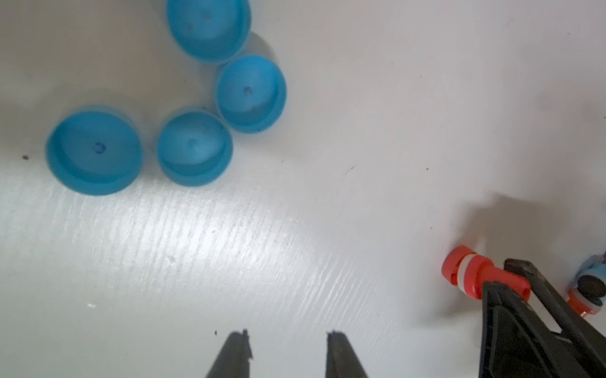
[request] I want to know how far point <63, 16> is from the camera.
A. 53 mm
B. 34 mm
C. 82 mm
[reply] C
[request] How far from the camera would you say point <279, 290> is?
A. 164 mm
B. 117 mm
C. 83 mm
D. 59 mm
[reply] A
[request] Does the camera see point <216, 46> from a shorter distance than point <404, 67>?
A. Yes
B. No
[reply] A
[request] Compare the depth of point <366, 62> and point <504, 183>; which is closer to the camera?
A. point <366, 62>
B. point <504, 183>
[reply] A
